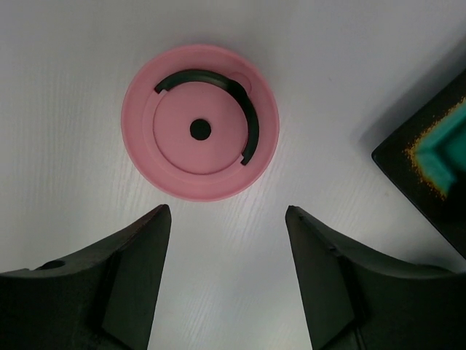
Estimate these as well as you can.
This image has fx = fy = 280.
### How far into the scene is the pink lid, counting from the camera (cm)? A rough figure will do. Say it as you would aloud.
Twenty-two centimetres

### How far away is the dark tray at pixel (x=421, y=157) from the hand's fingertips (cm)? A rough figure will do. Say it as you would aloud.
Nineteen centimetres

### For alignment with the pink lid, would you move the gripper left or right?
Left

